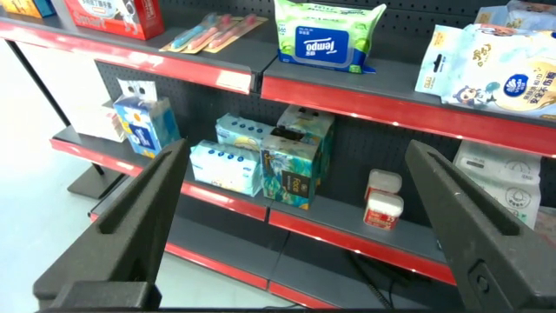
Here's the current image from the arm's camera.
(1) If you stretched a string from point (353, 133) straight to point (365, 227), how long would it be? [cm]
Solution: 27 centimetres
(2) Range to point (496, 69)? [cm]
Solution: 38 centimetres
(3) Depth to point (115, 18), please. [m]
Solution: 0.62 metres
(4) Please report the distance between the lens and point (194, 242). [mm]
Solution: 1055 millimetres
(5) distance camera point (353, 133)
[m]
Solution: 0.84 metres
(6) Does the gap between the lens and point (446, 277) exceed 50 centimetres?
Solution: Yes
